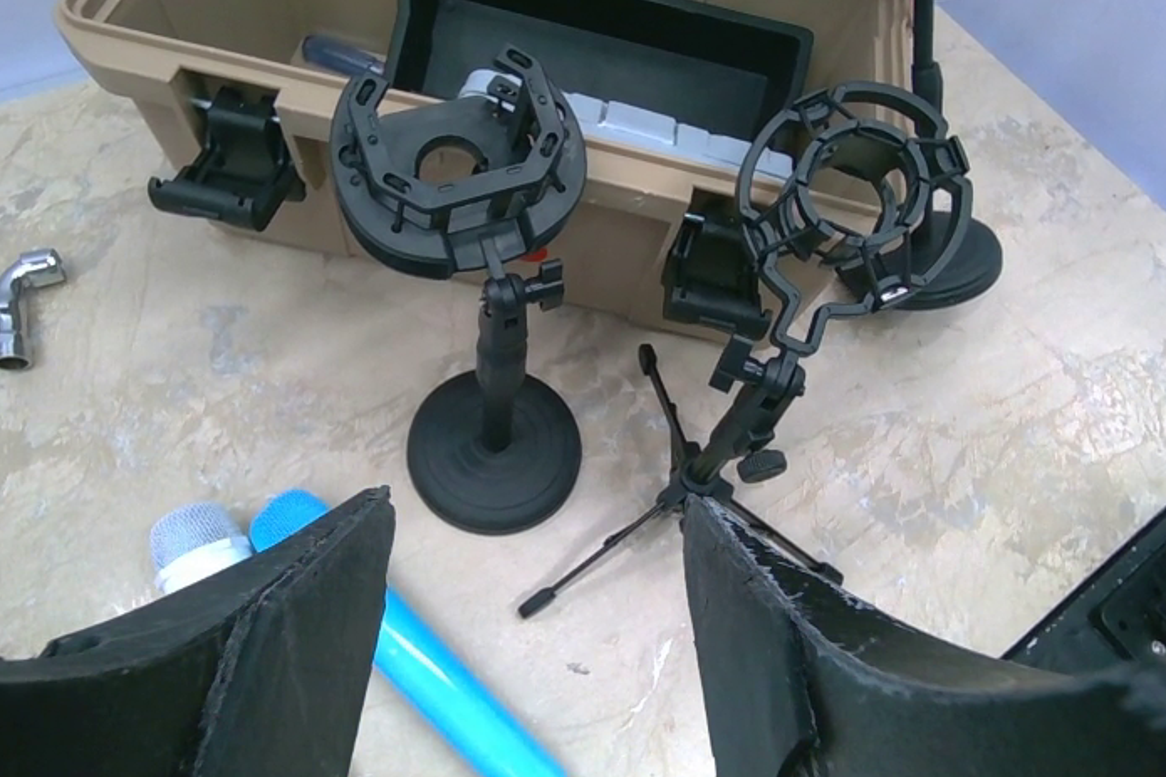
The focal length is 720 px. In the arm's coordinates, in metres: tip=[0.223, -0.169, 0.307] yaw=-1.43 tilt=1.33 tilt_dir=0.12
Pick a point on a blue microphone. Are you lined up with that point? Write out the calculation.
Blue microphone: pixel (416, 660)
Where the gripper would land, going straight down: (503, 674)
Gap right in the image ≈ -0.046 m
Gap up in the image ≈ 0.002 m
Image right, in the arm's axes = (cos(yaw), sin(yaw)) = (cos(-1.43), sin(-1.43)) = (0.140, -0.990)
Image up, in the arm's axes = (-sin(yaw), cos(yaw)) = (0.990, 0.140)
Move = gap right × image right + gap up × image up = -0.046 × (0.140, -0.990) + 0.002 × (0.990, 0.140) = (-0.004, 0.046) m
New position = tip + move = (0.223, -0.169) + (-0.004, 0.046) = (0.219, -0.123) m
Distance to move = √((-0.004)² + 0.046²) = 0.046 m
Lined up (within 0.02 m)? 0.046 ≥ 0.02, so no
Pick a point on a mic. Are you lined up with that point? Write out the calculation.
Mic: pixel (198, 541)
Where the gripper would land, going straight down: (503, 674)
Gap right in the image ≈ -0.163 m
Gap up in the image ≈ 0.056 m
Image right, in the arm's axes = (cos(yaw), sin(yaw)) = (cos(-1.43), sin(-1.43)) = (0.140, -0.990)
Image up, in the arm's axes = (-sin(yaw), cos(yaw)) = (0.990, 0.140)
Move = gap right × image right + gap up × image up = -0.163 × (0.140, -0.990) + 0.056 × (0.990, 0.140) = (0.033, 0.169) m
New position = tip + move = (0.223, -0.169) + (0.033, 0.169) = (0.256, 0.000) m
Distance to move = √(0.033² + 0.169²) = 0.172 m
Lined up (within 0.02 m)? 0.172 ≥ 0.02, so no
